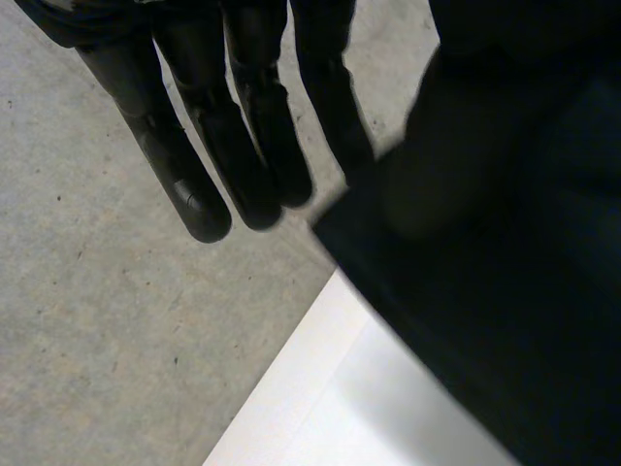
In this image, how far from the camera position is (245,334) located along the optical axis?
0.478 meters

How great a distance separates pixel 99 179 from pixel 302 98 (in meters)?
0.278

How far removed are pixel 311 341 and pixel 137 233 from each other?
24.0 centimetres

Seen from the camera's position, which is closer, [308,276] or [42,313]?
[42,313]

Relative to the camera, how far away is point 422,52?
0.598 meters

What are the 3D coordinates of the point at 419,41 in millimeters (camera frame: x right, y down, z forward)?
(171, -308, 598)

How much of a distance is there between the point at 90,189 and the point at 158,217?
3.15 inches

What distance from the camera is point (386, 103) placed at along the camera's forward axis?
0.570m

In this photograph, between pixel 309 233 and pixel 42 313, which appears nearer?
pixel 42 313

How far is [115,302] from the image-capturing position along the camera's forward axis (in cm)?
43.4

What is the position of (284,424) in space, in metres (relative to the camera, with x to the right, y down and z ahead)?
(-0.025, 0.175, 0.352)

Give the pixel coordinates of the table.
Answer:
[388,409]

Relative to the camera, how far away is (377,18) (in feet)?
1.891

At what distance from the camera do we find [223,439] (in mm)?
442

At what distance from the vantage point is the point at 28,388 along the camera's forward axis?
40.2 cm

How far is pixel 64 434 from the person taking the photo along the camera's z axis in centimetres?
40.9

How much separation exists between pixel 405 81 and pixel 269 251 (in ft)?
1.108

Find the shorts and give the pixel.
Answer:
[505, 292]
